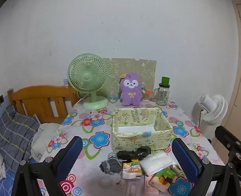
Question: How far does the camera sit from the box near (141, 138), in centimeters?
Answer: 31.3 cm.

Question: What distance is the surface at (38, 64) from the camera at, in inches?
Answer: 26.7 in.

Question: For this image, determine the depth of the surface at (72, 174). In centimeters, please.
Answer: 24.7 cm.

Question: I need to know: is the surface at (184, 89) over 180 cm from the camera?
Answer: No.

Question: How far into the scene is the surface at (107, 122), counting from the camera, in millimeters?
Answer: 518 mm.

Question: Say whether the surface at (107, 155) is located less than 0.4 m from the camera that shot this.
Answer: Yes.

